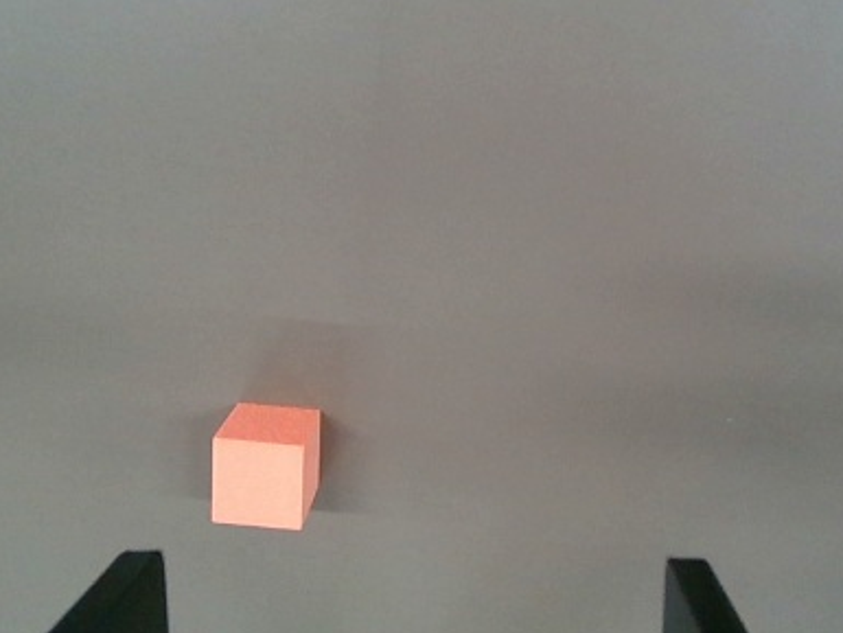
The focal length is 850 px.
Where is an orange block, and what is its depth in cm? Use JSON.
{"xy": [266, 447], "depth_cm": 55.4}
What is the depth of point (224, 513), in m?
0.56
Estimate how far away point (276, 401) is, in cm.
60.7
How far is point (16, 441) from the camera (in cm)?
61.6
